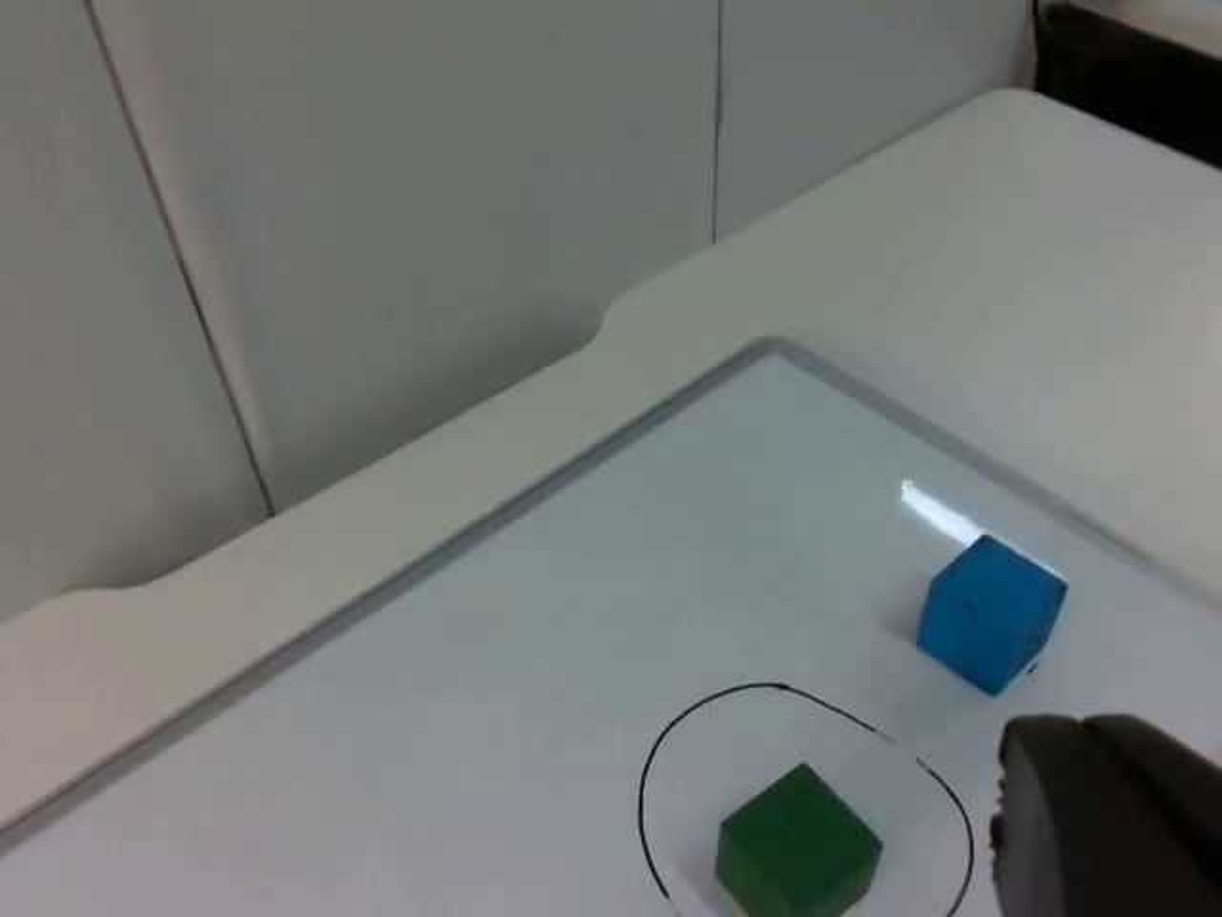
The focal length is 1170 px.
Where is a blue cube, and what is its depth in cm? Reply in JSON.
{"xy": [990, 612], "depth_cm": 57.5}
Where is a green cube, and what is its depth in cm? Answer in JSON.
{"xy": [799, 841], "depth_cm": 49.1}
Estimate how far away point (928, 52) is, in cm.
97.9
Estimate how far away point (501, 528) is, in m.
0.692
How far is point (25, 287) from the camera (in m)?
0.560
